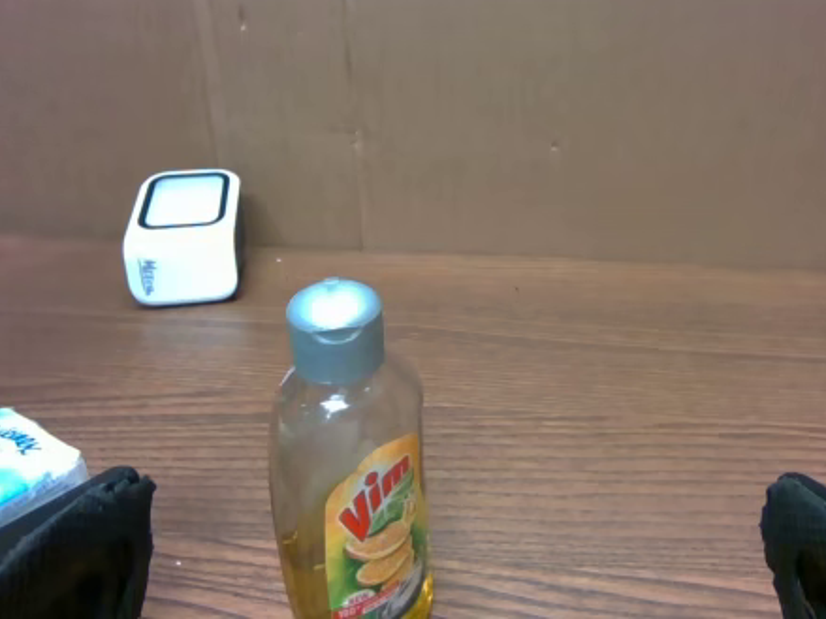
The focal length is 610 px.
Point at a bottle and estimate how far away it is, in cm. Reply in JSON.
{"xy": [347, 458], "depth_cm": 20.5}
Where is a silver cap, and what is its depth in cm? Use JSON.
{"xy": [333, 311], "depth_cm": 19.5}
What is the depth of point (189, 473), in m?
0.35
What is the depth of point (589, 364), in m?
0.46
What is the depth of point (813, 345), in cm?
48.2
